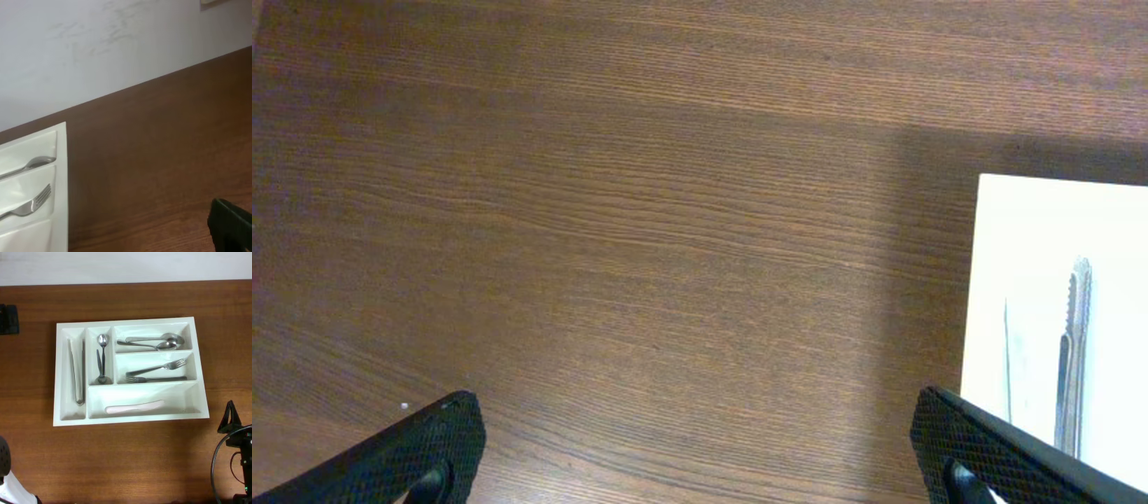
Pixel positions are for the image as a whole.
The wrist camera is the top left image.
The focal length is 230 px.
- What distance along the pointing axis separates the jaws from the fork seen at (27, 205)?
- 19.5 centimeters
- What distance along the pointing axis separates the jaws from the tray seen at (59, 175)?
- 20.2 centimeters
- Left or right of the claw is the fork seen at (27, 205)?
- left
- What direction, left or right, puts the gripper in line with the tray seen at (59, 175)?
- left
